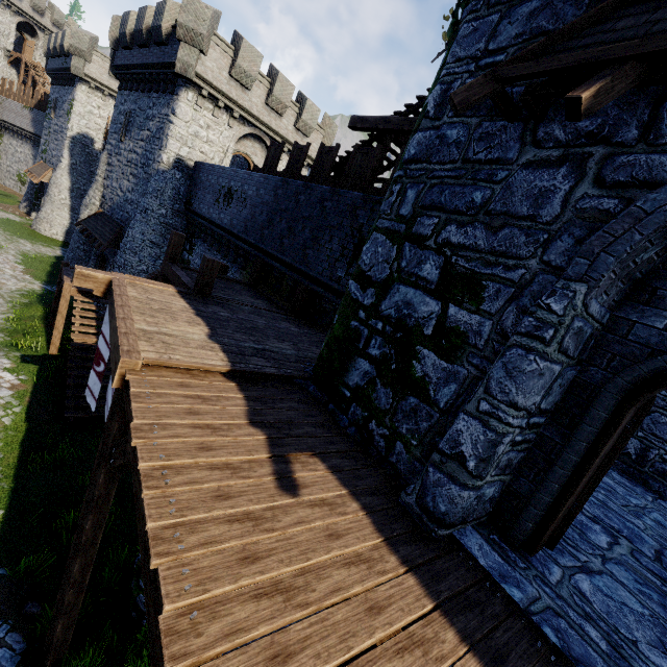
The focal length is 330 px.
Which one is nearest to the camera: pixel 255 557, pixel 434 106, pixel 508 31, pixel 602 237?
pixel 255 557

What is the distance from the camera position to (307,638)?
220cm

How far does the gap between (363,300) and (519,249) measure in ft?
7.84

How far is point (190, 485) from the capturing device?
117 inches

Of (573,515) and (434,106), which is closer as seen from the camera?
(573,515)

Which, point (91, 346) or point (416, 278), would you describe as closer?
point (416, 278)

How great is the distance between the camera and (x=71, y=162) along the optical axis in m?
30.2

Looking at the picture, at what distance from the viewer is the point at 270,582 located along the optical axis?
96.3 inches

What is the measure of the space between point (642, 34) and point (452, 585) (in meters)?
4.92

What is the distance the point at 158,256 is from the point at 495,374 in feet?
66.8

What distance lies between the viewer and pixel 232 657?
1.95 m

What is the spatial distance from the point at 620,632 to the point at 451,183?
17.2 ft

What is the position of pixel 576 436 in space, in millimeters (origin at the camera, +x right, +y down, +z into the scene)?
(2570, 1084, 3521)

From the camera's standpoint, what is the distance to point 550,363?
3.21 metres

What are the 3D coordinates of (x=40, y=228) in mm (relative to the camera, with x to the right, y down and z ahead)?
(-27174, -9702, 30891)

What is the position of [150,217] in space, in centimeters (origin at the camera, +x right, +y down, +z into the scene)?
(-1015, -645, 1852)

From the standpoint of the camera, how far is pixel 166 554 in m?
2.34

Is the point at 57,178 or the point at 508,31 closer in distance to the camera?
the point at 508,31

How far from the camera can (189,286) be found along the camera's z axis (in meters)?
8.66

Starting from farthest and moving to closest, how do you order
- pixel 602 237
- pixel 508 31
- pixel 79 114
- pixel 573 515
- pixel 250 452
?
pixel 79 114, pixel 508 31, pixel 573 515, pixel 250 452, pixel 602 237

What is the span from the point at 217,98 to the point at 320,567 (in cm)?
2238

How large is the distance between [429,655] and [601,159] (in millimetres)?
4475

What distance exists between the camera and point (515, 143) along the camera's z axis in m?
3.89
